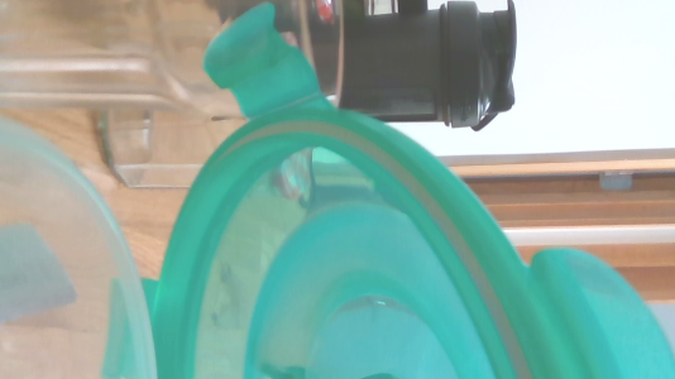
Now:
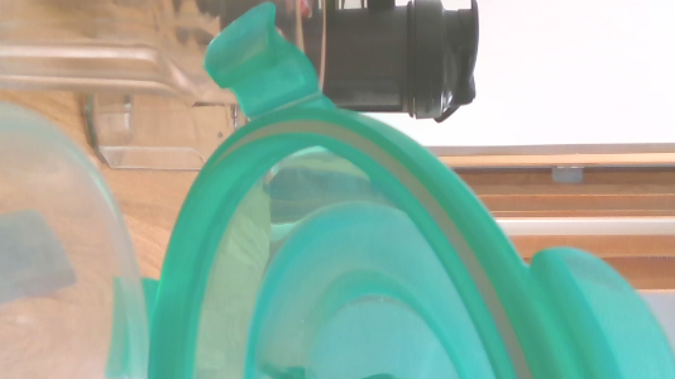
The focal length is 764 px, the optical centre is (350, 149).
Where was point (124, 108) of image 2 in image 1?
[143, 123]
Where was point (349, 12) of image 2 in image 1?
[378, 17]
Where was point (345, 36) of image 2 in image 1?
[372, 41]
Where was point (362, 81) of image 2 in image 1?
[393, 89]
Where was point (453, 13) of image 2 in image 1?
[488, 15]
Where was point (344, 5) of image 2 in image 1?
[374, 11]
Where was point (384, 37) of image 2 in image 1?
[416, 42]
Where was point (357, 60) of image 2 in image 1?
[388, 67]
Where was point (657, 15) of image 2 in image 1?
out of view
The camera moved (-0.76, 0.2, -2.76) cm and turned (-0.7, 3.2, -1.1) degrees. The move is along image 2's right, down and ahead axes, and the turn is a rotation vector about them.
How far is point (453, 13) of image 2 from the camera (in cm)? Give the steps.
In image 1: (488, 15)
Lens distortion: small
Without the rotation = (488, 15) rotated by (0.7, -3.2, 1.1) degrees = (447, 9)
Parallax in x = 447 − 453 = -6 px, too small to triangulate
Estimated depth ≈ 60.8 cm
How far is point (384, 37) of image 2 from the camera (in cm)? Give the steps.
In image 1: (416, 42)
Lens distortion: small
Without the rotation = (416, 42) rotated by (0.7, -3.2, 1.1) degrees = (375, 34)
Parallax in x = 375 − 384 = -9 px, too small to triangulate
Estimated depth ≈ 60.0 cm
